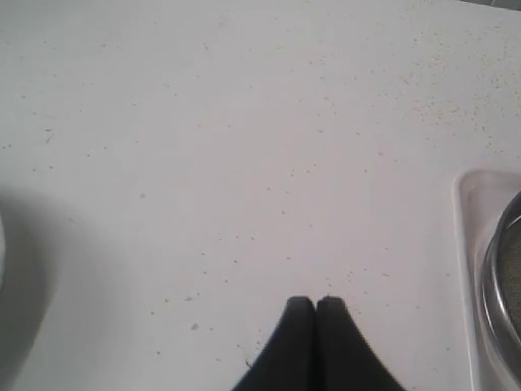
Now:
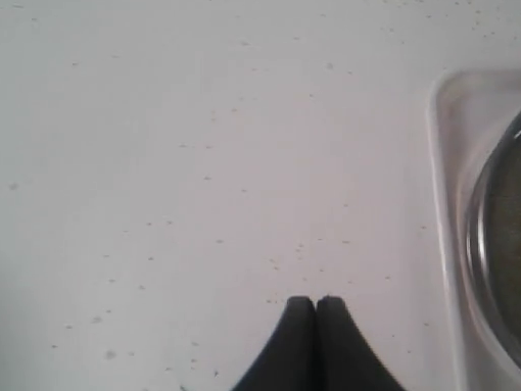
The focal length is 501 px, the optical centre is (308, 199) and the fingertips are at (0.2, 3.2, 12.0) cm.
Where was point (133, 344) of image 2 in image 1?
[213, 322]
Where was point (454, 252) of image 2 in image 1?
[471, 296]
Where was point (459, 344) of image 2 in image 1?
[475, 365]
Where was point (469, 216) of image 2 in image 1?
[483, 272]
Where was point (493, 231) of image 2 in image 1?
[503, 285]
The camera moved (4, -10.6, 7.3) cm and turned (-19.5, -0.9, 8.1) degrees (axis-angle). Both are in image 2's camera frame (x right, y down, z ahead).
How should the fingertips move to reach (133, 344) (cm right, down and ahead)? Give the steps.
Same point in image 1: (213, 322)
Lens distortion: small
Corrected for the turn = (213, 322) rotated by (19.5, 0.9, -8.1) degrees = (230, 161)
Disparity in y = 161 - 344 = -183 px
Pixels from centre = 161 - 199 = -38 px
Depth = (focal length * move down - pixels from centre * move ahead) / disparity = (501 * (-10.6) - (-38) * 7.3) / (-183) = (-5310.6 - (-277.4)) / (-183) = -5033.2 / (-183) = 27.5 cm
Right of the camera = (x - centre x) * depth / focal length = (133 - 308) * 27.5 / 501 = -9.6 cm
Down from the camera = (y - centre y) * depth / focal length = (344 - 199) * 27.5 / 501 = 8.0 cm
From the fingertips = (right, down, depth) - fingertips = (-9.6, 8.0, 27.5) - (0.2, 3.2, 12.0) = (-9.8, 4.8, 15.5) cm
Between the fingers? no
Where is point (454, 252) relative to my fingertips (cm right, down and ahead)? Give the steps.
Same point in image 1: (471, 296)
Lens distortion: small
Corrected for the turn = (471, 296) rotated by (19.5, 0.9, -8.1) degrees = (480, 100)
Disparity in y = 100 - 252 = -152 px
Pixels from centre = 100 - 199 = -99 px
Depth = (focal length * move down - pixels from centre * move ahead) / disparity = (501 * (-10.6) - (-99) * 7.3) / (-152) = (-5310.6 - (-722.7)) / (-152) = -4587.9 / (-152) = 30.2 cm
Right of the camera = (x - centre x) * depth / focal length = (454 - 308) * 30.2 / 501 = 8.8 cm
Down from the camera = (y - centre y) * depth / focal length = (252 - 199) * 30.2 / 501 = 3.2 cm
From the fingertips = (right, down, depth) - fingertips = (8.8, 3.2, 30.2) - (0.2, 3.2, 12.0) = (8.6, 0.0, 18.2) cm
Between the fingers? no
